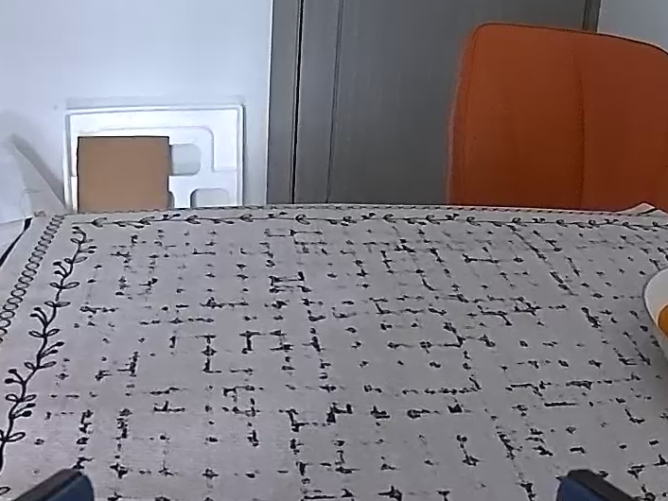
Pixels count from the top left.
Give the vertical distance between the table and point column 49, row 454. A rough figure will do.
It's 0.00 metres up.
